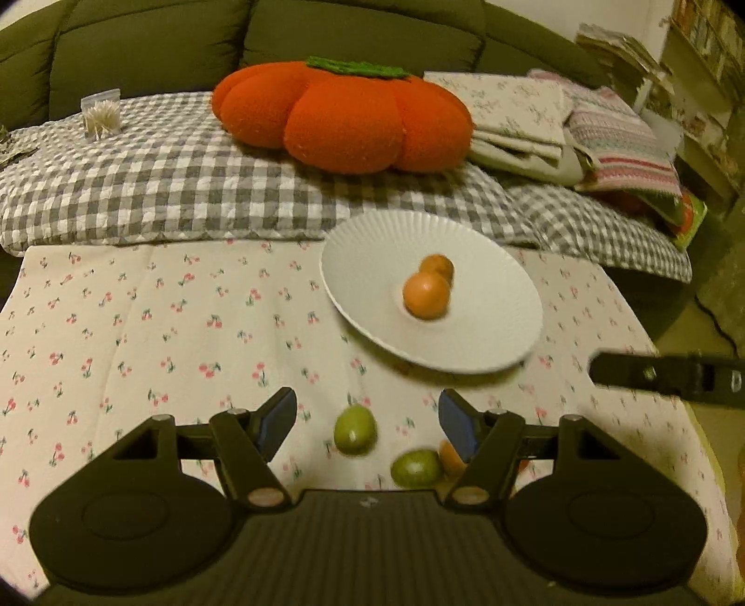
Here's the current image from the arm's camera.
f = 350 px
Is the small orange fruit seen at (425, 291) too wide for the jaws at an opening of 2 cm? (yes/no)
Yes

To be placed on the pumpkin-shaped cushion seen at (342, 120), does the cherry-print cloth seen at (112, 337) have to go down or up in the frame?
Up

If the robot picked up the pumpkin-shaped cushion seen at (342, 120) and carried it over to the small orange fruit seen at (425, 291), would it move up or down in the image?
Down

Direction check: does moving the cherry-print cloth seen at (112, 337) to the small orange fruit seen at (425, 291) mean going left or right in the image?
Right

